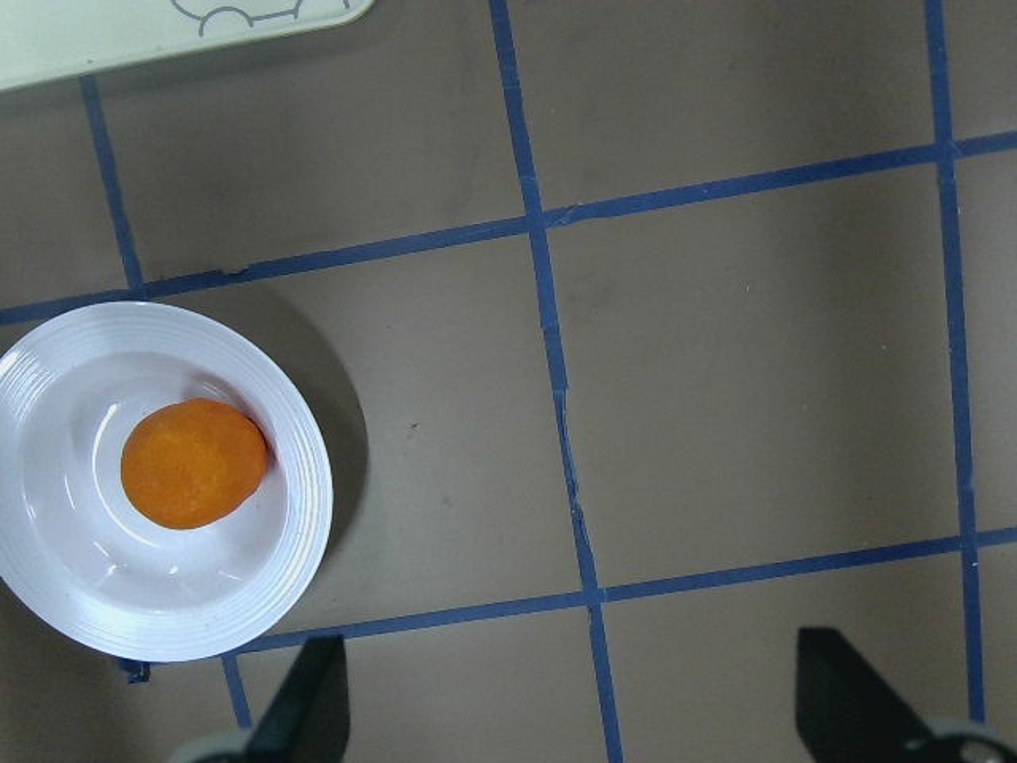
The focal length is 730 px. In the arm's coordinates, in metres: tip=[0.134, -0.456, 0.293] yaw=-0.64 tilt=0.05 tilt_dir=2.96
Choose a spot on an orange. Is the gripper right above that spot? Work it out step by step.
Orange: at (196, 457)
Going straight down, the gripper lands at: (553, 420)
Error right in the picture ≈ -0.192 m
Error up in the picture ≈ -0.005 m
Picture right, in the arm's axes = (cos(yaw), sin(yaw)) = (cos(-0.64), sin(-0.64)) = (0.802, -0.597)
Picture up, in the arm's axes = (-sin(yaw), cos(yaw)) = (0.597, 0.802)
Move = error right · picture right + error up · picture up = -0.192 · (0.802, -0.597) + (-0.005) · (0.597, 0.802) = (-0.157, 0.111) m
Goal = tip + move = (0.134, -0.456) + (-0.157, 0.111) = (-0.023, -0.345) m
Distance to move = √((-0.157)² + 0.111²) = 0.192 m
Lined up (within 0.02 m)? 0.192 ≥ 0.02, so no
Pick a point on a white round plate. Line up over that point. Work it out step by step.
White round plate: at (139, 588)
Going straight down, the gripper lands at: (553, 420)
Error right in the picture ≈ -0.263 m
Error up in the picture ≈ -0.102 m
Picture right, in the arm's axes = (cos(yaw), sin(yaw)) = (cos(-0.64), sin(-0.64)) = (0.802, -0.597)
Picture up, in the arm's axes = (-sin(yaw), cos(yaw)) = (0.597, 0.802)
Move = error right · picture right + error up · picture up = -0.263 · (0.802, -0.597) + (-0.102) · (0.597, 0.802) = (-0.272, 0.075) m
Goal = tip + move = (0.134, -0.456) + (-0.272, 0.075) = (-0.138, -0.381) m
Distance to move = √((-0.272)² + 0.075²) = 0.282 m
Lined up to begin with (within 0.02 m)? 0.282 ≥ 0.02, so no
